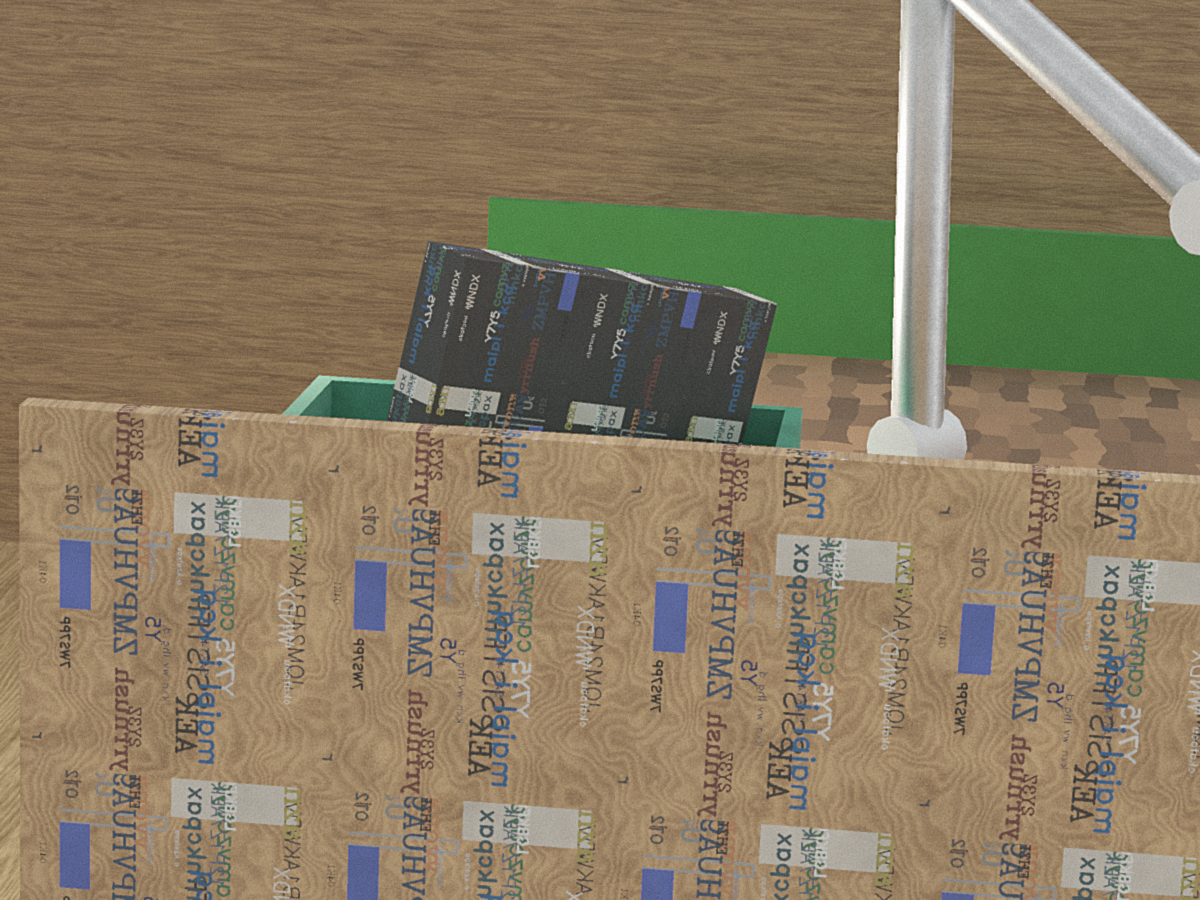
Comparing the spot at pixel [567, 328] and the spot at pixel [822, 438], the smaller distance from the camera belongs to the spot at pixel [567, 328].
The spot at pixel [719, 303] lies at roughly two hundred forty-eight centimetres from the camera.
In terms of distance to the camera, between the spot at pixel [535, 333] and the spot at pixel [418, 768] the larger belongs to the spot at pixel [535, 333].
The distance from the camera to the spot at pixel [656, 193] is five hundred fifty-one centimetres.
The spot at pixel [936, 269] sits two hundred sixty-one centimetres from the camera.
